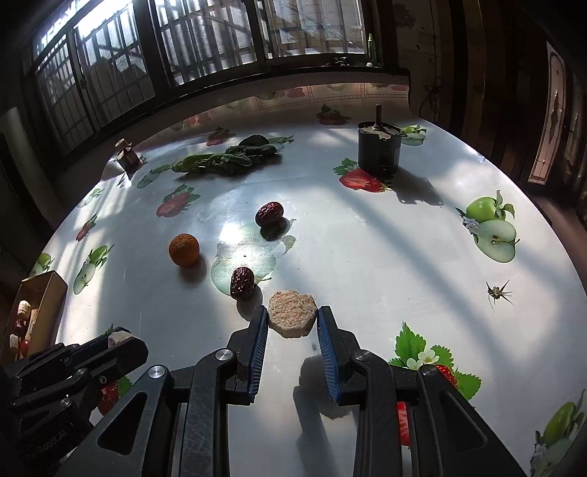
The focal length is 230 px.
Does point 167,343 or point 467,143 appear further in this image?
point 467,143

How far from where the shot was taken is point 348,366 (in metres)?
0.075

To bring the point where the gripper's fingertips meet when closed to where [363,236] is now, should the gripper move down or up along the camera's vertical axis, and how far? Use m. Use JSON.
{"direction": "up", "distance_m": 0.053}

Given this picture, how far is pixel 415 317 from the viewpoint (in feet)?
0.461

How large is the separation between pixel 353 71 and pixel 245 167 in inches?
39.15

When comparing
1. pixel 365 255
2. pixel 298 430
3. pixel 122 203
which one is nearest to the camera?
pixel 298 430

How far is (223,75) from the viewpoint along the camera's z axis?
36.01 inches

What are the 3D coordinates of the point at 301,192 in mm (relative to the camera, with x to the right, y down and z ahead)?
(13, -73, 260)

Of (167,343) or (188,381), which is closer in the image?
(188,381)

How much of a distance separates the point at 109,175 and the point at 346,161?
66.0cm

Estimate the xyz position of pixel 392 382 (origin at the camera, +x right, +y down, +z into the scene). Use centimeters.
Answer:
(3.5, 4.4, 6.2)

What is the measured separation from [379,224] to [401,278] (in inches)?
2.58

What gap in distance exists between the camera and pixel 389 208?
22.0cm

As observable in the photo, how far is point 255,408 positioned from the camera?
11.8cm

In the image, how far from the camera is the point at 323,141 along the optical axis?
0.357 m

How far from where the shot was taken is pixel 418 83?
81.8cm

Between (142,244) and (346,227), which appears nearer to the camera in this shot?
(346,227)

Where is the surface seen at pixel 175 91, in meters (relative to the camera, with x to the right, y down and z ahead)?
(-0.676, -0.958, 0.948)

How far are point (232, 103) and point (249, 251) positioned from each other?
1.475 ft

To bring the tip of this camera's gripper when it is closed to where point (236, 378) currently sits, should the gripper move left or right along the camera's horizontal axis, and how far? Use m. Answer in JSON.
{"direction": "left", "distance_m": 0.021}

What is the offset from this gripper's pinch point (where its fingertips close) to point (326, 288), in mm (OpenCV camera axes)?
(27, -9, 41)

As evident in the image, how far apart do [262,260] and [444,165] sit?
0.961ft

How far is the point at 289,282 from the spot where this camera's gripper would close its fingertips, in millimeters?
52

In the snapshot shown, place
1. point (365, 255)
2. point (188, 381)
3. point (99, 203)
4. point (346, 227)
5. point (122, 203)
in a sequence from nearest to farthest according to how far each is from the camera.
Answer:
point (188, 381)
point (365, 255)
point (346, 227)
point (122, 203)
point (99, 203)

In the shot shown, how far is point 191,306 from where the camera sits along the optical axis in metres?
0.176

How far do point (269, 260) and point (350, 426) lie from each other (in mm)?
147

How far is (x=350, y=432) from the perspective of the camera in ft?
0.326
